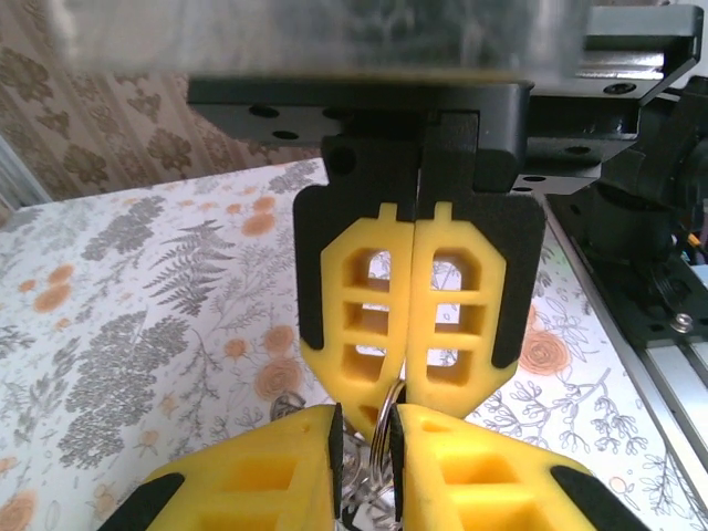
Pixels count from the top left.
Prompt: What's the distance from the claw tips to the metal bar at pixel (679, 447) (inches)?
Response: Around 10.5 in

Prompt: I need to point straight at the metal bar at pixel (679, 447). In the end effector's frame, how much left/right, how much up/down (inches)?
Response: 7.6 in to the right / 5.5 in down

